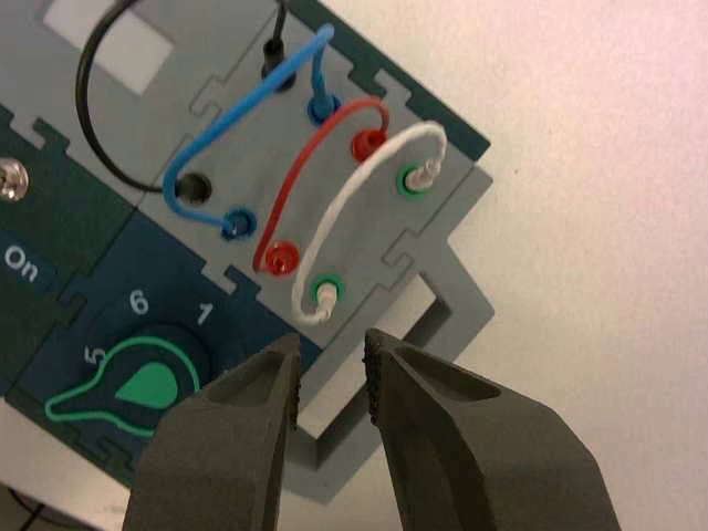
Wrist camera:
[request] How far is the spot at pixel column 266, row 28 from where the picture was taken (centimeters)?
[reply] Roughly 18.2 cm
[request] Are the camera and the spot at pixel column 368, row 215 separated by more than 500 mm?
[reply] No
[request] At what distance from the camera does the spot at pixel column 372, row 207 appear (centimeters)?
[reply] Roughly 19.5 cm
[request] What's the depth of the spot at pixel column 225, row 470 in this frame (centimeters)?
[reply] Roughly 6.8 cm
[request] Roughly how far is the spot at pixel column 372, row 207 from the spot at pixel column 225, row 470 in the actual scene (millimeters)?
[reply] Roughly 141 mm
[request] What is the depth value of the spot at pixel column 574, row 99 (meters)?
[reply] Roughly 0.282 m
